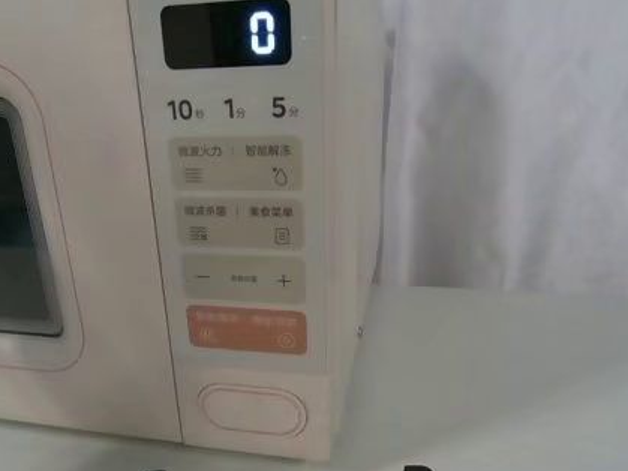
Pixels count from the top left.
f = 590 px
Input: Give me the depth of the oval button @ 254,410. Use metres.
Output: 0.304 m.
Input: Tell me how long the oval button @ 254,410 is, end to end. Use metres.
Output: 0.056 m.
